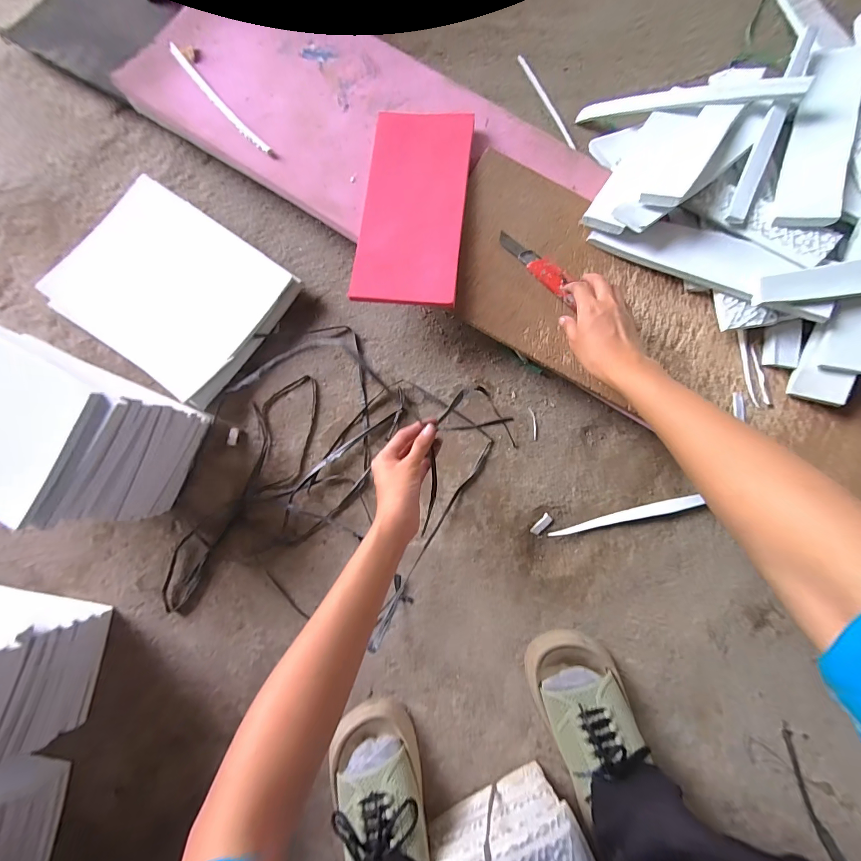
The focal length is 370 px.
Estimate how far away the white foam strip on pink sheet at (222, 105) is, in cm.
50.9
